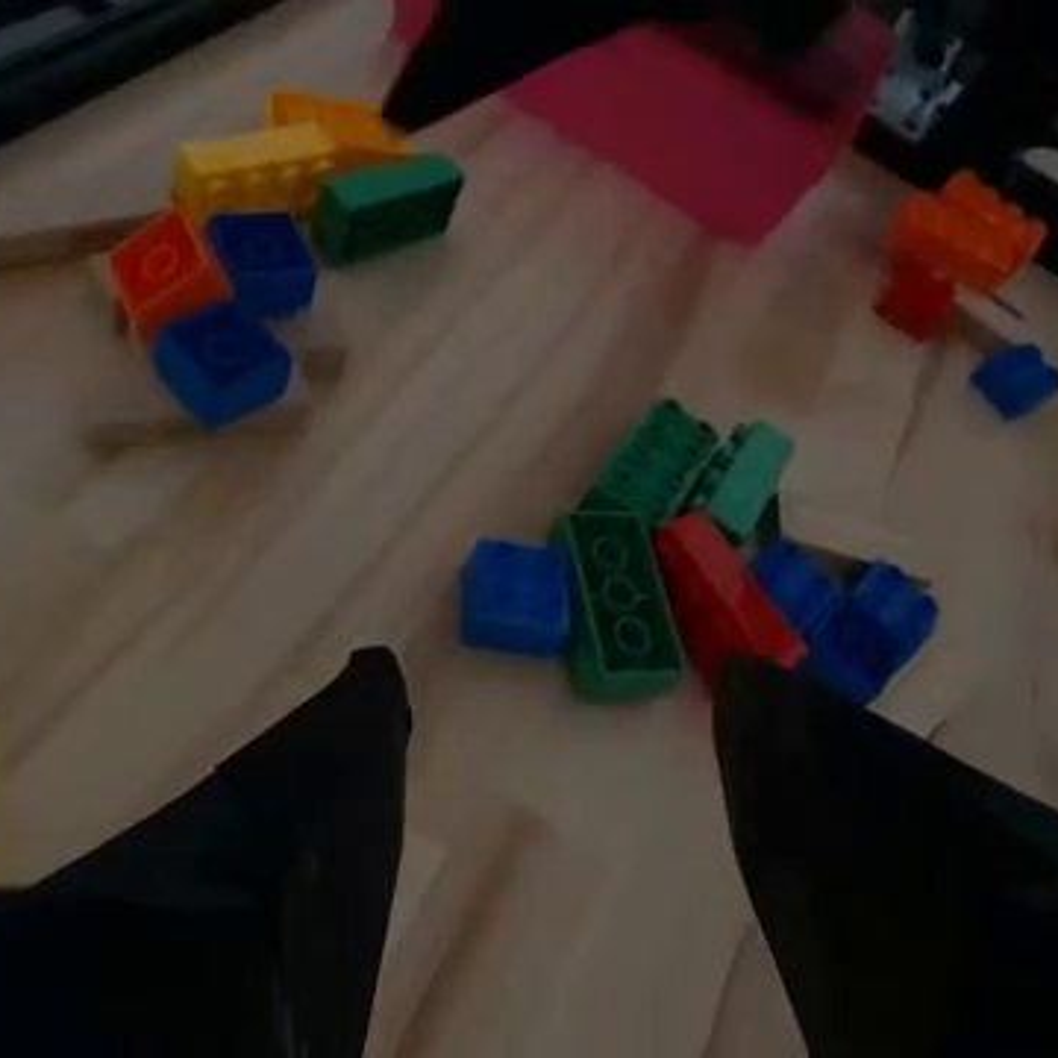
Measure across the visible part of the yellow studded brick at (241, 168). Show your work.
Physical size ≈ 6.1 cm
Opposite edges: (177, 168), (330, 168)
Apparent size = 330 - 177 = 153 px
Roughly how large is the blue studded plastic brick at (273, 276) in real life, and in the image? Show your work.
Physical size ≈ 4.0 cm
Opposite edges: (244, 212), (291, 313)
Apparent size = sqrt((291 - 244)^2 + (313 - 212)^2) = 111 px
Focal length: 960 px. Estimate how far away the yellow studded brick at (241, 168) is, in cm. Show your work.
Distance = focal length * physical size / apparent size = 960 * 6.1 / 153 = 38.3 cm
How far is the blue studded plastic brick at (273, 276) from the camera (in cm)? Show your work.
Distance = focal length * physical size / apparent size = 960 * 4.0 / 111 = 34.6 cm
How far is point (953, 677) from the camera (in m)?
0.365
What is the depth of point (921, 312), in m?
0.506
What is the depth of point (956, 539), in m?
0.433
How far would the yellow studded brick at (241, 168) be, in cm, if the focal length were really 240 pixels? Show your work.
Distance = focal length * physical size / apparent size = 240 * 6.1 / 153 = 9.6 cm
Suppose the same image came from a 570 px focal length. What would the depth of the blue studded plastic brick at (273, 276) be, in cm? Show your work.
Distance = focal length * physical size / apparent size = 570 * 4.0 / 111 = 20.5 cm
